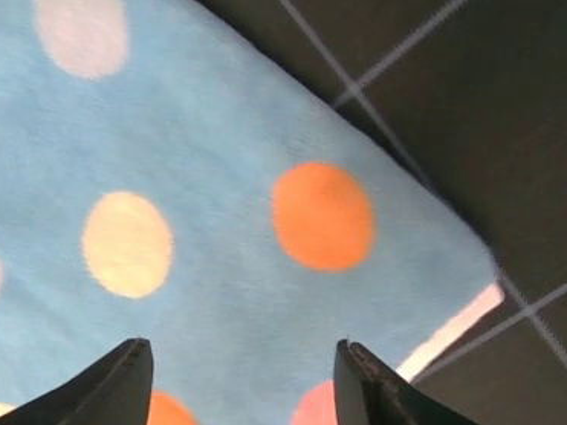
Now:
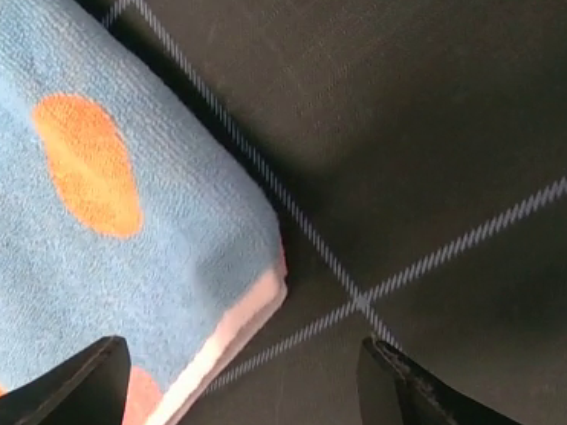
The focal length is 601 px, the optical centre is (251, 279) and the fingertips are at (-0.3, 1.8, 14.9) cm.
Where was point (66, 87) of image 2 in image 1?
[319, 157]
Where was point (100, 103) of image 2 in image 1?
[351, 168]
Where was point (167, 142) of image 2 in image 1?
[404, 195]
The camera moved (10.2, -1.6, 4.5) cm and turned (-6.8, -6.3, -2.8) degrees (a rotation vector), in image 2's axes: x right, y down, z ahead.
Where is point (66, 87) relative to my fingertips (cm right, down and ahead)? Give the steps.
In image 1: (319, 157)
Lens distortion: small
With the camera's turn undone = (319, 157) rotated by (6.8, 6.3, 2.8) degrees = (398, 83)
Shift in x = 398 − 66 = 332 px
Pixels from centre = 398 − 251 = 147 px
Depth = (focal length × move right − pixels from centre × move ahead) ÷ shift = (601 × 10.2 − 147 × 4.5) ÷ 332 = (6130.2 − 661.5) ÷ 332 = 5468.7 ÷ 332 = 16.5 cm
Right of the camera = (x − centre x) × depth ÷ focal length = (66 − 251) × 16.5 ÷ 601 = -5.1 cm
Down from the camera = (y − centre y) × depth ÷ focal length = (87 − 279) × 16.5 ÷ 601 = -5.3 cm
Offset = (right, down, depth) − fingertips = (-5.1, -5.3, 16.5) − (-0.3, 1.8, 14.9) = (-4.8, -7.1, 1.6) cm
Would the fingertips close on that exact spot? no
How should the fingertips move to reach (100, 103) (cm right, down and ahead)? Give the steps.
In image 1: (351, 168)
Lens distortion: small
With the camera's turn undone = (351, 168) rotated by (6.8, 6.3, 2.8) degrees = (432, 95)
Shift in x = 432 − 100 = 332 px
Pixels from centre = 432 − 251 = 181 px
Depth = (focal length × move right − pixels from centre × move ahead) ÷ shift = (601 × 10.2 − 181 × 4.5) ÷ 332 = (6130.2 − 814.5) ÷ 332 = 5315.7 ÷ 332 = 16.0 cm
Right of the camera = (x − centre x) × depth ÷ focal length = (100 − 251) × 16.0 ÷ 601 = -4.0 cm
Down from the camera = (y − centre y) × depth ÷ focal length = (103 − 279) × 16.0 ÷ 601 = -4.7 cm
Offset = (right, down, depth) − fingertips = (-4.0, -4.7, 16.0) − (-0.3, 1.8, 14.9) = (-3.7, -6.5, 1.1) cm
Would the fingertips close on that exact spot? no
